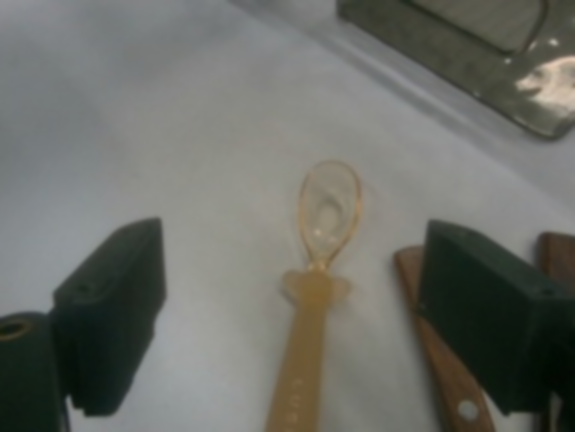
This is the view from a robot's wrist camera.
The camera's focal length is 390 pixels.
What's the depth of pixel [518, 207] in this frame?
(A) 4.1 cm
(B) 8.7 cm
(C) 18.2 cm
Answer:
C
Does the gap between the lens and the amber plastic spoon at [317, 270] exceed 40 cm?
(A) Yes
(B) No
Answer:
B
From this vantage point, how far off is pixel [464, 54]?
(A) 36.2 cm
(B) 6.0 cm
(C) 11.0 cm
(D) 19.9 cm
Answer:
D
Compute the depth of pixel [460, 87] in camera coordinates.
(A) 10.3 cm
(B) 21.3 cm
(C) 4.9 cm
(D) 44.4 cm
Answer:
B
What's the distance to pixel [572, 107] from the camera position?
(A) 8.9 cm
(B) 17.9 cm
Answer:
B
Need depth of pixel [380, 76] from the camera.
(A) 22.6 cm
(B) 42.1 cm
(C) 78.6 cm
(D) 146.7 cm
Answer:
A
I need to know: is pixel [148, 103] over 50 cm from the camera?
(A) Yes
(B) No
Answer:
B
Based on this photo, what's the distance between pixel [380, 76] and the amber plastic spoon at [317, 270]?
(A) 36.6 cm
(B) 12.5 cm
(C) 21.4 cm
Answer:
B
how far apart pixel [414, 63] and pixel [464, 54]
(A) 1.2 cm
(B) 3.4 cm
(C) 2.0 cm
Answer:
B
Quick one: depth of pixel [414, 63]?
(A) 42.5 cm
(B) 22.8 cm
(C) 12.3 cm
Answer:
B
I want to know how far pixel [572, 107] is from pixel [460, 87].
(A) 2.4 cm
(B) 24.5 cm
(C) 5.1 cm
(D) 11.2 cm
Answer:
C
